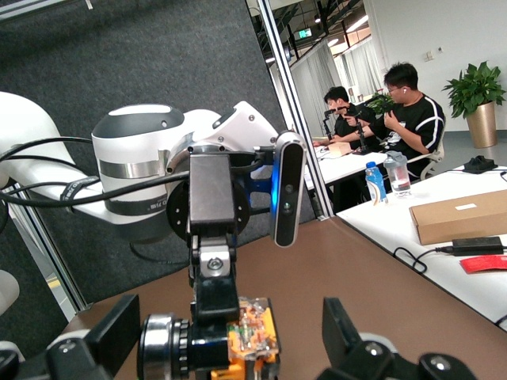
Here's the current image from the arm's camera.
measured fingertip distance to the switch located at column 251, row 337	0.019 m
